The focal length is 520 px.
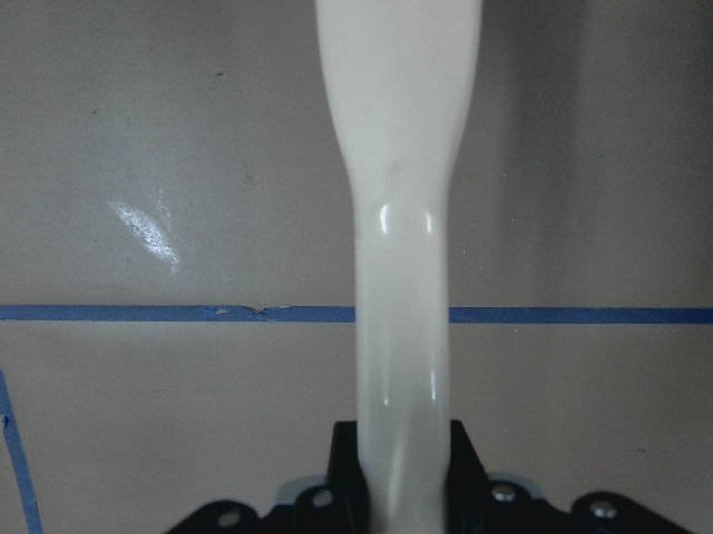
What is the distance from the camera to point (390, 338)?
4.98 inches

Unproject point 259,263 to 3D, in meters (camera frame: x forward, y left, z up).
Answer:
(0.288, 0.055, 0.002)

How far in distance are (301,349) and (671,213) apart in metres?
0.217

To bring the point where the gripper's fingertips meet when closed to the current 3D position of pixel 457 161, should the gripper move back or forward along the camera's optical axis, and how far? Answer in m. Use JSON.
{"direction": "forward", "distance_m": 0.107}

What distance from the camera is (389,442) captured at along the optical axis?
127 millimetres

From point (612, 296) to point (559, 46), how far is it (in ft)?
0.455

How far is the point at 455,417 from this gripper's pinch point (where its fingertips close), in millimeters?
173

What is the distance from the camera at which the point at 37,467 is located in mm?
340

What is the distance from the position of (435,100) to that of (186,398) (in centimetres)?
26.2

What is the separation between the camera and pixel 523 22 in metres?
0.244

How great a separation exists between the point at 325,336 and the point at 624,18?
22.3 cm

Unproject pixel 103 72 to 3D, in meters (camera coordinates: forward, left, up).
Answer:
(0.254, 0.125, 0.096)

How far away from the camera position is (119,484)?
34.3 centimetres

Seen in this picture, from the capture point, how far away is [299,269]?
11.38 inches

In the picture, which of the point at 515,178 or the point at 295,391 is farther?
the point at 295,391

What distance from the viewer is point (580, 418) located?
1.055 ft

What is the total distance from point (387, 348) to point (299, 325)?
180 mm

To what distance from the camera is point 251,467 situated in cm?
33.7

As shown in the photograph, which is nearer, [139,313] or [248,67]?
[248,67]

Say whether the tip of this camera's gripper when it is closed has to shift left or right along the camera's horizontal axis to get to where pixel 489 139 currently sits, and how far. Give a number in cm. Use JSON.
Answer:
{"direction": "right", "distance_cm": 5.5}

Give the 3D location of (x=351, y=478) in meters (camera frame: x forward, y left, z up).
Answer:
(0.126, 0.002, -0.052)

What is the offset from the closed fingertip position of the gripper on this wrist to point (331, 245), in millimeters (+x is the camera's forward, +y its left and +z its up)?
(124, 27, 70)

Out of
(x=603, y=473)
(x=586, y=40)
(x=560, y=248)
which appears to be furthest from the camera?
(x=603, y=473)

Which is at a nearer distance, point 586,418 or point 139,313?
point 139,313

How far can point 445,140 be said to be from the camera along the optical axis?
0.411ft

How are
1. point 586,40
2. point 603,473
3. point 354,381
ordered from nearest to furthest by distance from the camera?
point 586,40 → point 354,381 → point 603,473

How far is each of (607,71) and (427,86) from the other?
0.575 ft
